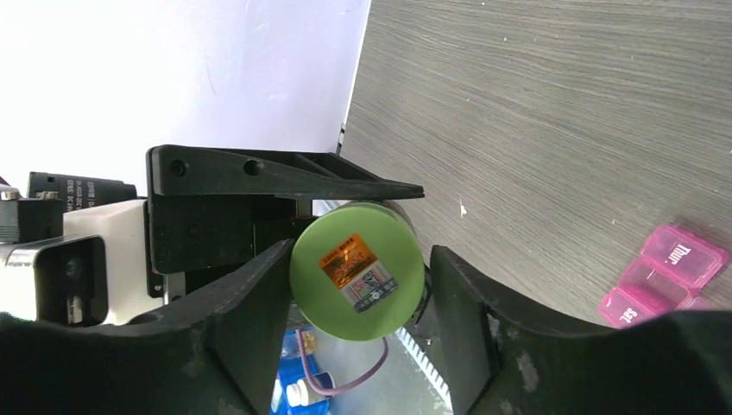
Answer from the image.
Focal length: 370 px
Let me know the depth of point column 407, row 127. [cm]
It's roughly 52.6 centimeters from the lens.
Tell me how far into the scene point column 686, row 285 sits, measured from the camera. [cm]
About 24.6 centimeters.
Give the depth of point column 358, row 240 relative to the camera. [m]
0.133 meters, roughly.
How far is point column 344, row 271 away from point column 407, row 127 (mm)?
Best guess: 420 millimeters.
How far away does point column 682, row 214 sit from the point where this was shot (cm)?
It's roughly 26.2 centimeters from the lens.
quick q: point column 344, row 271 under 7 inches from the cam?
yes
